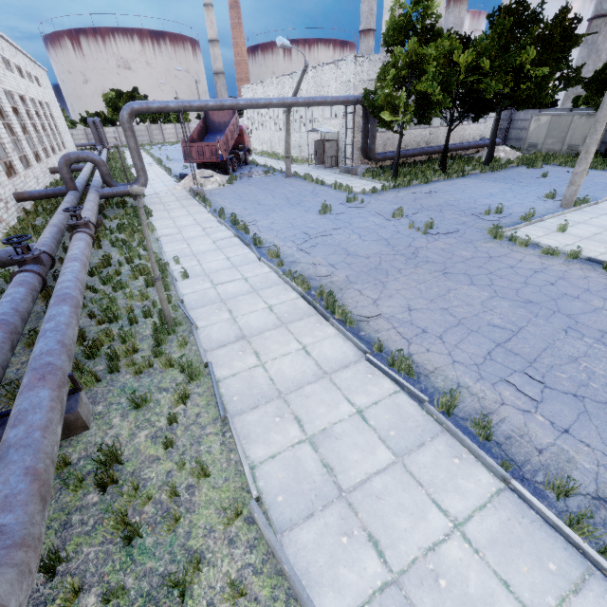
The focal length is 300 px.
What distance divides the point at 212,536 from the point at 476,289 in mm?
8401

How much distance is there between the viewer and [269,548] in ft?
12.0

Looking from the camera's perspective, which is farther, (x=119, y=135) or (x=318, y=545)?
(x=119, y=135)

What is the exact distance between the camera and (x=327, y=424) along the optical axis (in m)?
5.11

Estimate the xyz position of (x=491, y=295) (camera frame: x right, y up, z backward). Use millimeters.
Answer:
(5161, 221, -8320)

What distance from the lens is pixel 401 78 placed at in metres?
18.8

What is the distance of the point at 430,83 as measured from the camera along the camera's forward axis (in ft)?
61.0

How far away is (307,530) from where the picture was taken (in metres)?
3.83

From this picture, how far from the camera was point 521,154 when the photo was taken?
2817cm

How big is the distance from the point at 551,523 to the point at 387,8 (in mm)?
55753

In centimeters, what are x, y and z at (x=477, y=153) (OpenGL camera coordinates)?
(1840, 1590, -3209)

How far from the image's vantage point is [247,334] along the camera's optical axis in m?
7.32

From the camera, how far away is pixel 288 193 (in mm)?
19922

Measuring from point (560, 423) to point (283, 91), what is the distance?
37.8 m

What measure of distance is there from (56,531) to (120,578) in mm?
1196

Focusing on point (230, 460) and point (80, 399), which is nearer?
point (230, 460)

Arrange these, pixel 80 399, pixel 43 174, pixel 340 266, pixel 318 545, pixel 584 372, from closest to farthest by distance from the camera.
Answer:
pixel 318 545, pixel 80 399, pixel 584 372, pixel 340 266, pixel 43 174

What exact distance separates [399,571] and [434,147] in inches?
1242

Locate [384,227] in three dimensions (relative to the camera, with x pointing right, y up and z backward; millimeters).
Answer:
(3609, 3398, -13508)

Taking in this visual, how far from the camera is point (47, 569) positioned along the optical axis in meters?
3.44

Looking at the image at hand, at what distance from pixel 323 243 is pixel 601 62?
3319 inches

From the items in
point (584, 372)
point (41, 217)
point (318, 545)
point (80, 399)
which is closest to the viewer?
point (318, 545)
